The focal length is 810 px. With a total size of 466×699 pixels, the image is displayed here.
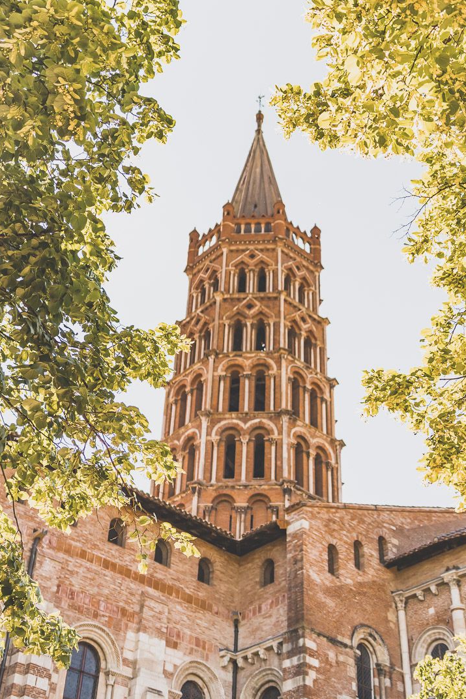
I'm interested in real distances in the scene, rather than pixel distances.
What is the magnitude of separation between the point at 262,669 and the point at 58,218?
59.5 ft

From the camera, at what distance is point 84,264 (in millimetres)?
8067

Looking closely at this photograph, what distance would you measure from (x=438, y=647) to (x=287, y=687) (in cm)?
468

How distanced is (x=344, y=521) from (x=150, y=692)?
761 cm

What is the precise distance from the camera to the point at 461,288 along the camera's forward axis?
1033cm

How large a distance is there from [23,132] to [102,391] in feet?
9.73

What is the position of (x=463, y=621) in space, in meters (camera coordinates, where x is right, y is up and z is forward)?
(6.16, -7.23, 21.77)

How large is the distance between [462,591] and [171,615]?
8.00 metres

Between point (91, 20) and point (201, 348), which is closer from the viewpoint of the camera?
point (91, 20)

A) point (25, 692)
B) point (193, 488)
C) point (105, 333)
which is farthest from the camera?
point (193, 488)

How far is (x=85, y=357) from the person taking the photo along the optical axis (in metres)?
8.46

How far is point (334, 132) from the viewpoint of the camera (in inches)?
348

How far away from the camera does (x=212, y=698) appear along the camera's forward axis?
2244 centimetres

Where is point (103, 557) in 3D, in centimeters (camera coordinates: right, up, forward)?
(-340, -545, 2155)

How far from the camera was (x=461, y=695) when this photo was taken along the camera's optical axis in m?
14.9

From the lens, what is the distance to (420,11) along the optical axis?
6.64 metres

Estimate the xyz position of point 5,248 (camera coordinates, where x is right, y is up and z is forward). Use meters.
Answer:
(-2.06, 0.91, 7.34)

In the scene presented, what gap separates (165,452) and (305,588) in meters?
14.2

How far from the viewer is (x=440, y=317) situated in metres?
10.7

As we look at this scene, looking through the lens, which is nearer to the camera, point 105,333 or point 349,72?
point 349,72

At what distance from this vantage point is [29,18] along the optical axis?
658 centimetres

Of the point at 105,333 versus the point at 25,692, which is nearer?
the point at 105,333

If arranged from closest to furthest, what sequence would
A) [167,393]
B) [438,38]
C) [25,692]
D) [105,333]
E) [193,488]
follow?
[438,38] < [105,333] < [25,692] < [193,488] < [167,393]
